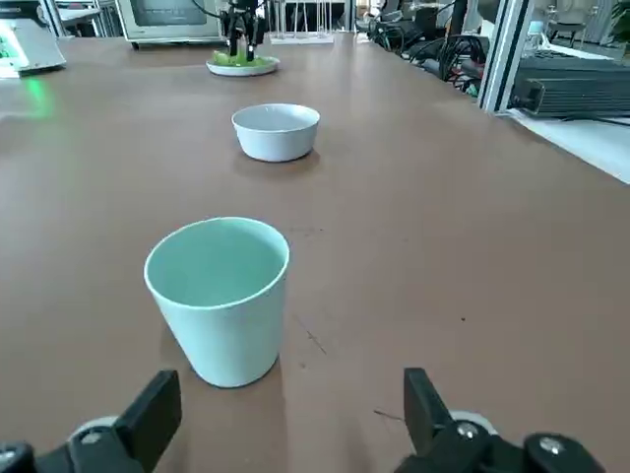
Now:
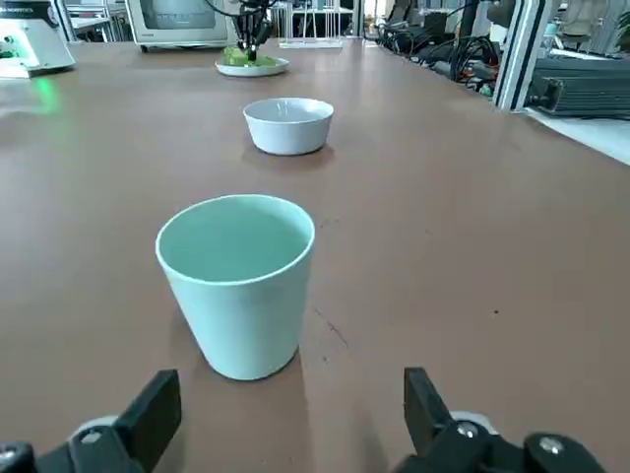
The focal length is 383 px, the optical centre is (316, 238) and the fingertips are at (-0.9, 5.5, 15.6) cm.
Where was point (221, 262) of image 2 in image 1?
[209, 280]
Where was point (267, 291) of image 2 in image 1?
[246, 313]
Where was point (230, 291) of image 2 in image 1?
[214, 314]
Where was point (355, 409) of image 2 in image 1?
[338, 414]
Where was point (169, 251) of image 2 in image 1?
[157, 276]
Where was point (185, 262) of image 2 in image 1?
[172, 284]
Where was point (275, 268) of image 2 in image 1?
[254, 291]
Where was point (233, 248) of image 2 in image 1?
[220, 267]
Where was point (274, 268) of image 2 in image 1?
[253, 290]
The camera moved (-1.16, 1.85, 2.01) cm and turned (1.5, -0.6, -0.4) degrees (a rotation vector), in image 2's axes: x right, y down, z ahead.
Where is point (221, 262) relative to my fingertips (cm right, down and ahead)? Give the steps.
In image 1: (209, 280)
Lens distortion: small
With the camera's turn undone = (209, 280) rotated by (-1.5, 0.6, 0.4) degrees = (213, 289)
Shift in y = 289 − 262 = 27 px
Pixels from centre = 289 − 238 = 51 px
Depth = (focal length × move down − pixels from centre × move ahead) ÷ shift = (383 × 1.85 − 51 × 2.01) ÷ 27 = (708.55 − 102.51) ÷ 27 = 606.04 ÷ 27 = 22.4 cm
Right of the camera = (x − centre x) × depth ÷ focal length = (221 − 316) × 22.4 ÷ 383 = -5.6 cm
Down from the camera = (y − centre y) × depth ÷ focal length = (262 − 238) × 22.4 ÷ 383 = 1.4 cm
From the fingertips = (right, down, depth) − fingertips = (-5.6, 1.4, 22.4) − (-0.9, 5.5, 15.6) = (-4.7, -4.1, 6.8) cm
If I closed now, would that point be between the fingertips? no
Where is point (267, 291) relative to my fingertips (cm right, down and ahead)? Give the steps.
In image 1: (246, 313)
Lens distortion: small
With the camera's turn undone = (246, 313) rotated by (-1.5, 0.6, 0.4) degrees = (249, 323)
Shift in y = 323 − 291 = 32 px
Pixels from centre = 323 − 238 = 85 px
Depth = (focal length × move down − pixels from centre × move ahead) ÷ shift = (383 × 1.85 − 85 × 2.01) ÷ 32 = (708.55 − 170.85) ÷ 32 = 537.7 ÷ 32 = 16.8 cm
Right of the camera = (x − centre x) × depth ÷ focal length = (267 − 316) × 16.8 ÷ 383 = -2.1 cm
Down from the camera = (y − centre y) × depth ÷ focal length = (291 − 238) × 16.8 ÷ 383 = 2.3 cm
From the fingertips = (right, down, depth) − fingertips = (-2.1, 2.3, 16.8) − (-0.9, 5.5, 15.6) = (-1.2, -3.2, 1.2) cm
If I closed now, would that point be between the fingertips? no
